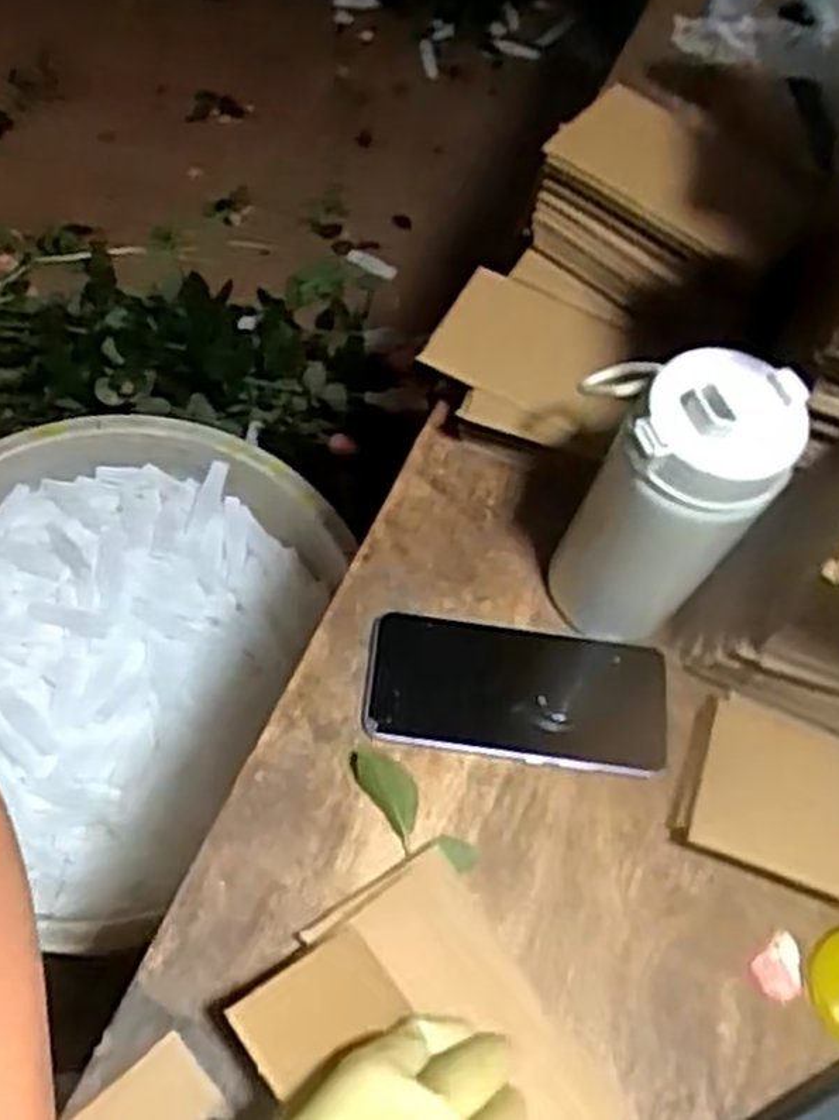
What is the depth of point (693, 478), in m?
0.509
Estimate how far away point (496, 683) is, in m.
0.579
